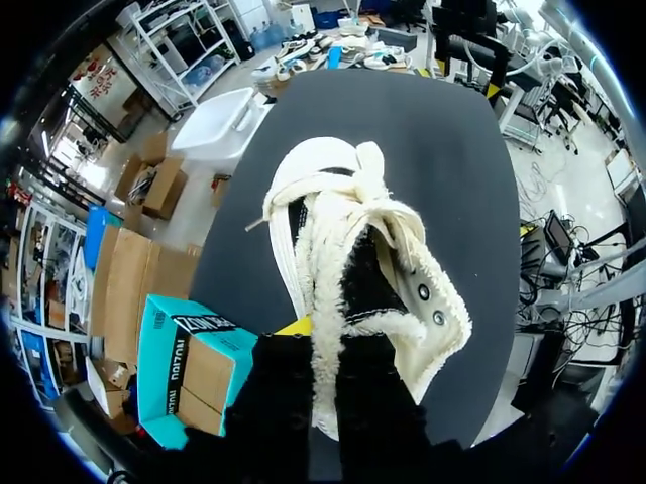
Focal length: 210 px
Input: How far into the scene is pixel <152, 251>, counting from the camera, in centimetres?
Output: Roughly 54.7cm.
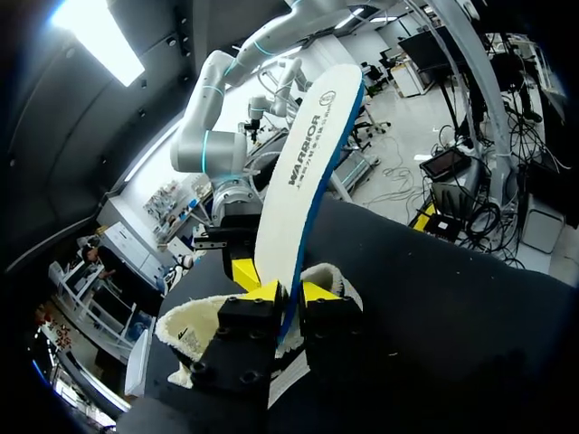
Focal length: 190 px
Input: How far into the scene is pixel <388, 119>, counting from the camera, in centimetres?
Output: Roughly 250.1cm.
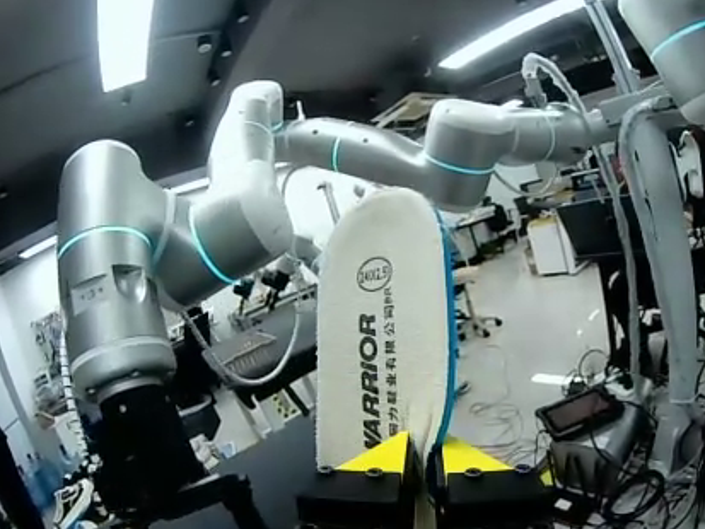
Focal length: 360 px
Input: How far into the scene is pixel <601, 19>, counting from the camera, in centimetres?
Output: Roughly 56.3cm.
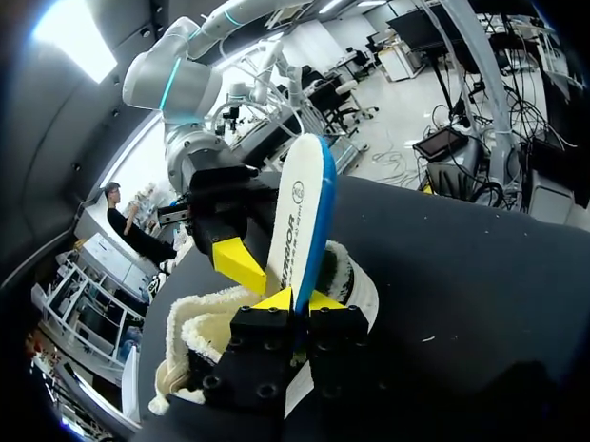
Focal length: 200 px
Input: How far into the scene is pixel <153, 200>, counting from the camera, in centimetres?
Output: Roughly 373.2cm.
